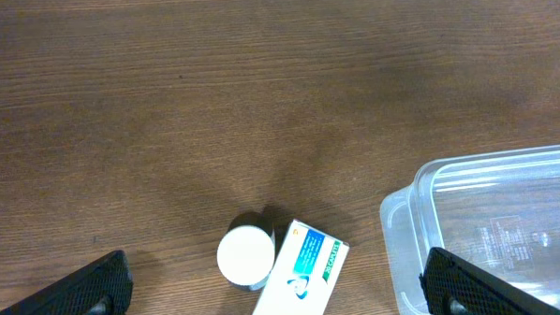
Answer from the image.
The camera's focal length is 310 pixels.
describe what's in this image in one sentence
A gripper's two black fingers reach in over a dark wood-grain surface with a round white-topped item, a white and teal item beside it, and a white plastic bin on the right.
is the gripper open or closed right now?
The gripper is open.
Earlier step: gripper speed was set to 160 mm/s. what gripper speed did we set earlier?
160 mm/s
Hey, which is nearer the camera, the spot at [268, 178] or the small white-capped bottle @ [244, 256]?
small white-capped bottle @ [244, 256]
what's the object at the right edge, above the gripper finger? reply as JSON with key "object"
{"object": "white plastic bin"}
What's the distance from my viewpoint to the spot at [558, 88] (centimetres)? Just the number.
32
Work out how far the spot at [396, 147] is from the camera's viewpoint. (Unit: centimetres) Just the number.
30
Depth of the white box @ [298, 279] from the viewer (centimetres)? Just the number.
23
